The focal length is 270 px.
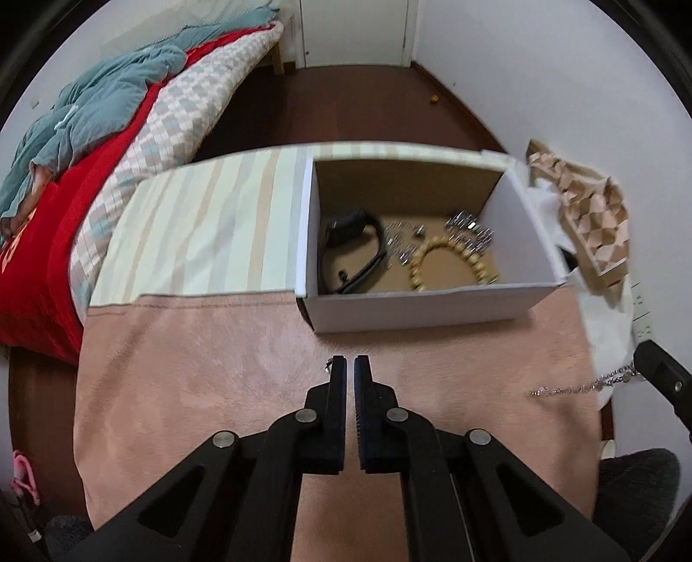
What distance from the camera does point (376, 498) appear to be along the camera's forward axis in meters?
0.149

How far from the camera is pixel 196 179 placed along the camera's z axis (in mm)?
283

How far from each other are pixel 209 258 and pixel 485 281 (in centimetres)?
25.8

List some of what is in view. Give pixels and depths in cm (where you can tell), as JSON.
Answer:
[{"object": "gold bead bracelet", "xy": [454, 263]}, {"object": "open white cardboard box", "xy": [432, 307], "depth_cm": 16.0}, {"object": "striped cloth", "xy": [207, 225], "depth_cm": 24.6}, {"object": "black watch", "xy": [353, 248], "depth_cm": 23.4}, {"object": "pink cloth", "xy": [194, 381], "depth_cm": 18.3}]

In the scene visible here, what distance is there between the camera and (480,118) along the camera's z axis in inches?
40.90

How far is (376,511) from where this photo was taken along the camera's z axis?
0.474 feet

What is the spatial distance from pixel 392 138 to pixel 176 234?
3.568 feet

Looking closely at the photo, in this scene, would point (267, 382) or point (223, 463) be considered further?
point (267, 382)

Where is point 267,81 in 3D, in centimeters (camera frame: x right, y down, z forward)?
(-58.6, -154.1, 140.5)

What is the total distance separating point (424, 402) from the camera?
181 mm

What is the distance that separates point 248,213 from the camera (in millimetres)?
253

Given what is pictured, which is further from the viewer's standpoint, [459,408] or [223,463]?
[459,408]

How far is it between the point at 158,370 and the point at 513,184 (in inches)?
13.81

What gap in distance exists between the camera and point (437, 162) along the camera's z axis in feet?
0.632

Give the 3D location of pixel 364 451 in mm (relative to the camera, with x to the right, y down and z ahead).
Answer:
(5, 47, 69)

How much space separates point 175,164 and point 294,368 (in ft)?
1.372

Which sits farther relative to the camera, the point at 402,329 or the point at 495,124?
the point at 495,124

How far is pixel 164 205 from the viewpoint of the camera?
26.5cm
